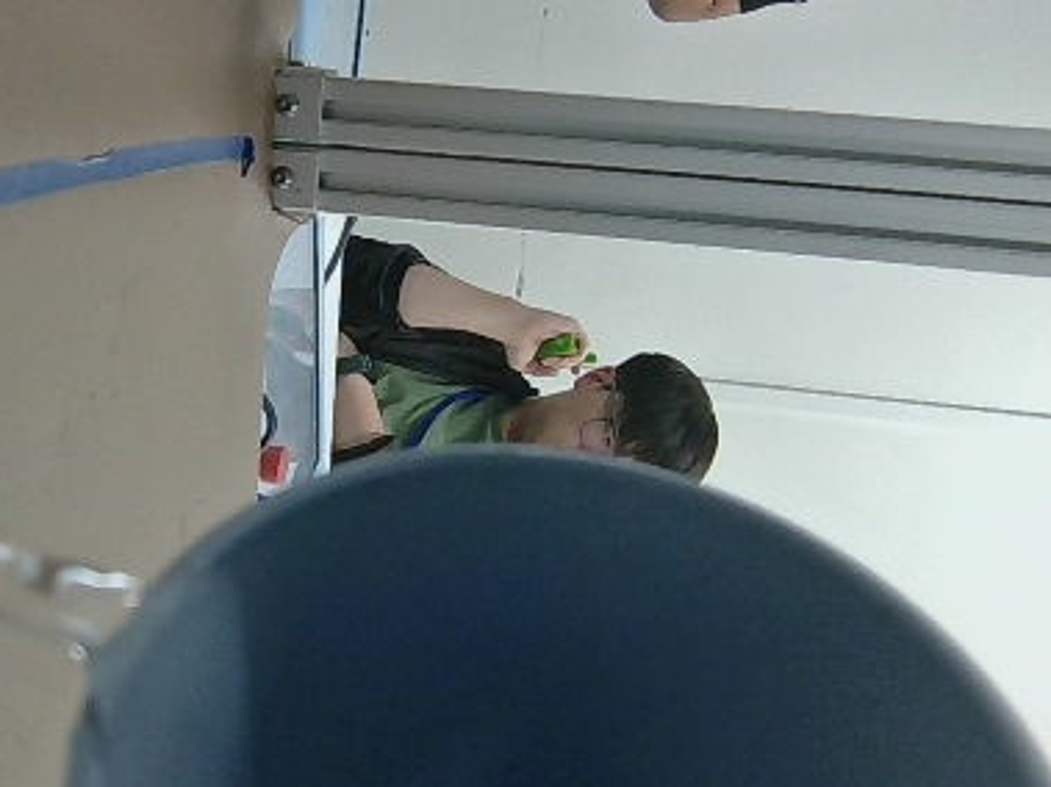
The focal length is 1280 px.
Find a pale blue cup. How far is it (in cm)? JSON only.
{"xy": [586, 749], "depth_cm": 16.4}
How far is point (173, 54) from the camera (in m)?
0.46
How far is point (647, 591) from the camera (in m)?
0.16
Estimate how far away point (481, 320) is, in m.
1.57
